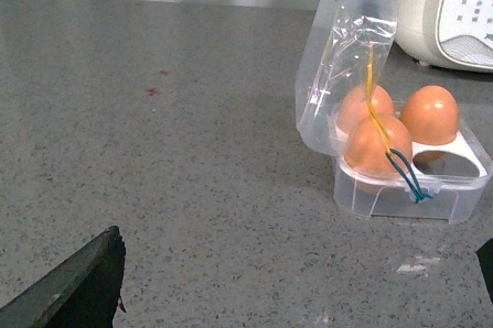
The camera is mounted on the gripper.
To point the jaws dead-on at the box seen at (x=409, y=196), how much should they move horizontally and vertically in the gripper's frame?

right 3.1 inches; down 3.5 inches

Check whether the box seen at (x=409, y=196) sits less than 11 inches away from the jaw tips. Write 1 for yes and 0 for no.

1

